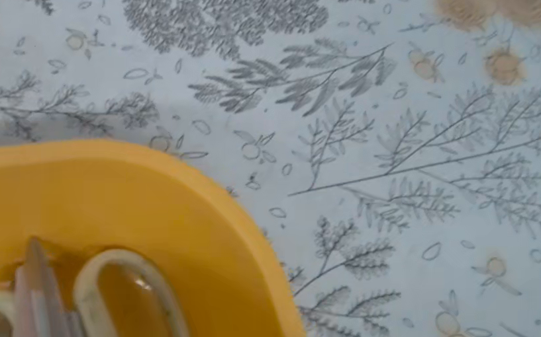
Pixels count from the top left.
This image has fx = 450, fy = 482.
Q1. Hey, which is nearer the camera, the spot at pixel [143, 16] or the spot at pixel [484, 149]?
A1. spot at pixel [143, 16]

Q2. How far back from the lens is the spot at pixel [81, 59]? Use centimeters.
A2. 19.7

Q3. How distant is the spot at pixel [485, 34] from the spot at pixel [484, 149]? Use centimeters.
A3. 6.8

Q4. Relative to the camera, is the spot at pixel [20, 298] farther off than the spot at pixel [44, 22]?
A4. No

